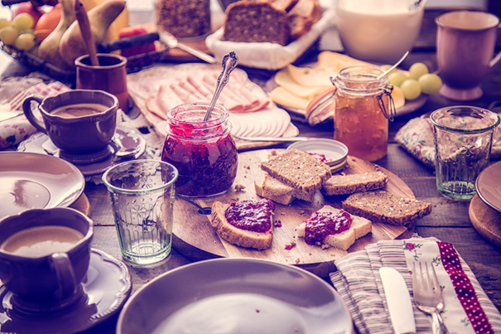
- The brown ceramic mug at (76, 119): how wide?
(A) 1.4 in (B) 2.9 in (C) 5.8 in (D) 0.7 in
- B
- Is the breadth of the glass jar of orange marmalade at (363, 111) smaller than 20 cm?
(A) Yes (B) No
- A
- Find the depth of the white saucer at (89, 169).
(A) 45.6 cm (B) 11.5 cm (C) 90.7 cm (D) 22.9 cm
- C
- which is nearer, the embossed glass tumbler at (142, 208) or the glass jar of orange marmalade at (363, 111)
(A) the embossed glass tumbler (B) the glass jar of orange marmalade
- A
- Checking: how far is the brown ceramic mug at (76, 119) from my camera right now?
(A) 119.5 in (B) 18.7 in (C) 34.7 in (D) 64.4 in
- C
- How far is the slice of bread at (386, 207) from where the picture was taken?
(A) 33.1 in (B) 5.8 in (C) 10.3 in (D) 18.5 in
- A
